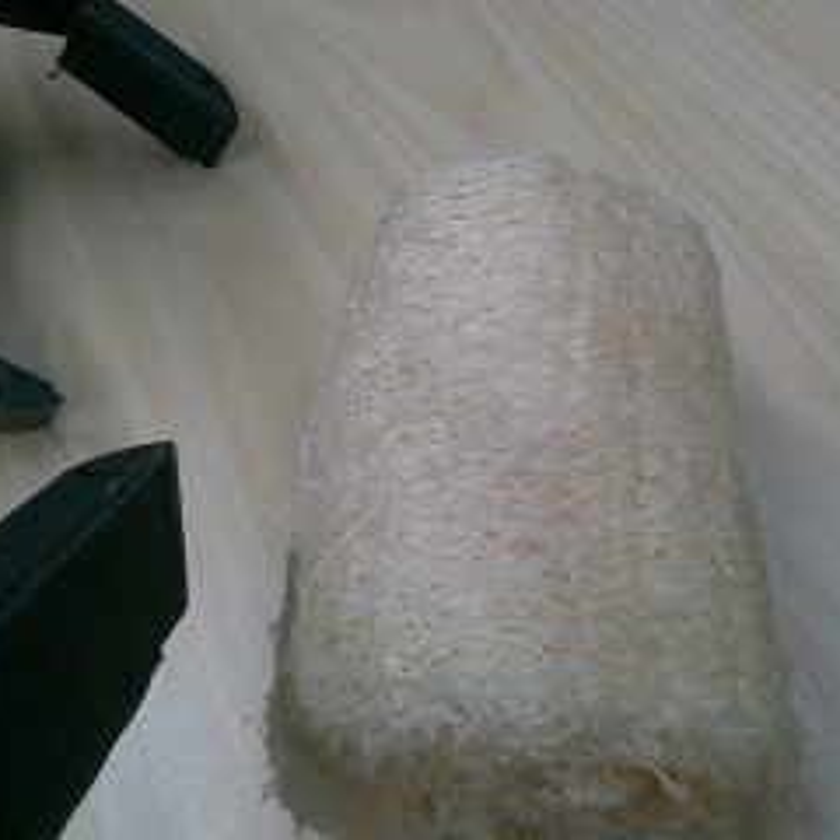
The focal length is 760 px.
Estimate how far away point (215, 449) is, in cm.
16.0
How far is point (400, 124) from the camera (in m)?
0.203
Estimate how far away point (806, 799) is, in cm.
11.6
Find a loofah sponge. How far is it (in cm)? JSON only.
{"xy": [533, 509], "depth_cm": 7.9}
